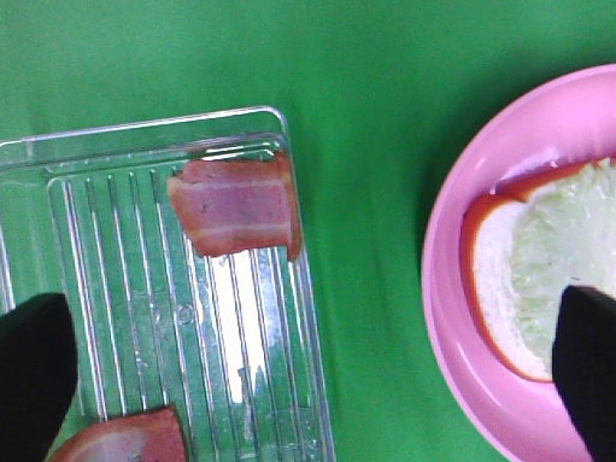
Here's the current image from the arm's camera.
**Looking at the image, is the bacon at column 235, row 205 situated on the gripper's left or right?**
Left

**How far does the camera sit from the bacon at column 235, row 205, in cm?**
Approx. 30 centimetres

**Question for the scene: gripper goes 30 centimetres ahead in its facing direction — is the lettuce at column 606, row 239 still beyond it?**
No

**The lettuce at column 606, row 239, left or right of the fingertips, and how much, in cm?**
Right by 14 centimetres

